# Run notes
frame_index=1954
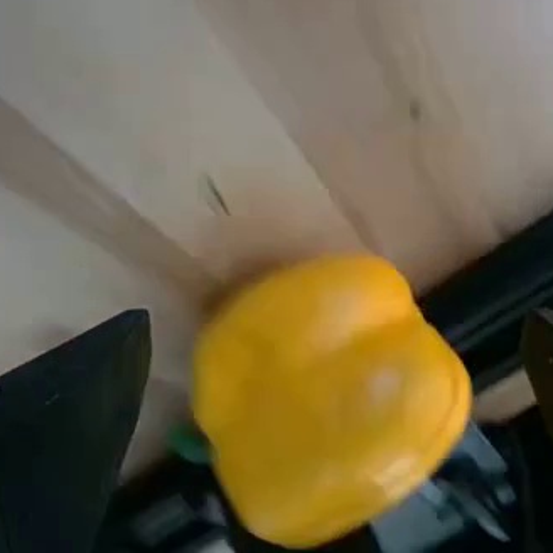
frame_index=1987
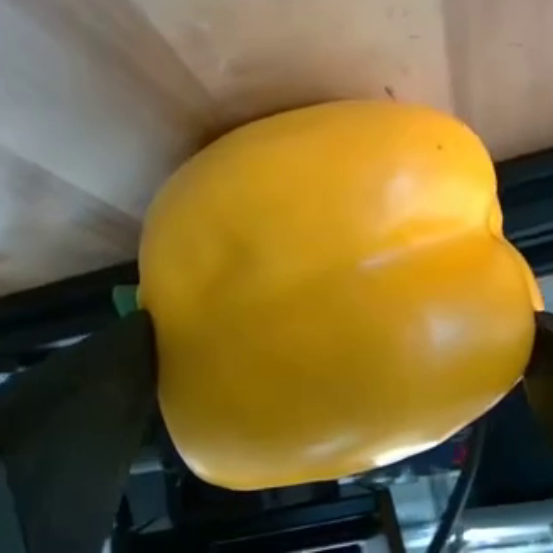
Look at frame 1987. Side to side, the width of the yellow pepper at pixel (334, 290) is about six centimetres.
